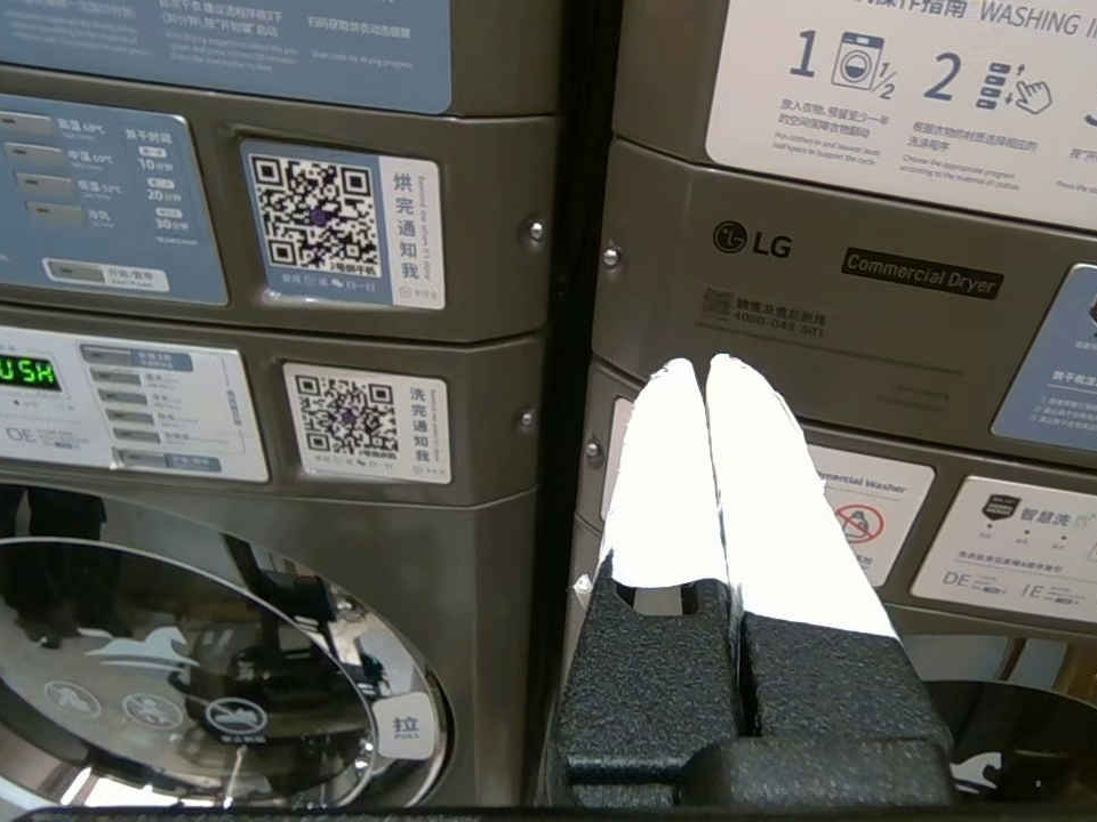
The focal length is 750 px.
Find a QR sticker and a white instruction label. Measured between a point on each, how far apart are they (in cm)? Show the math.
QR sticker: pixel (315, 195), depth ~ 38.4 cm
White instruction label: pixel (371, 418), depth ~ 47.2 cm
Difference in the image plane ~ 11.6 cm
Depth difference = 47.2 - 38.4 = 8.8 cm
Total distance = sqrt(difference in the image plane**2 + depth difference**2) = sqrt(11.6**2 + 8.8**2) = 14.6 cm
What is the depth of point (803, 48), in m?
0.311
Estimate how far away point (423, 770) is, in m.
0.721
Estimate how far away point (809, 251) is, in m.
0.362
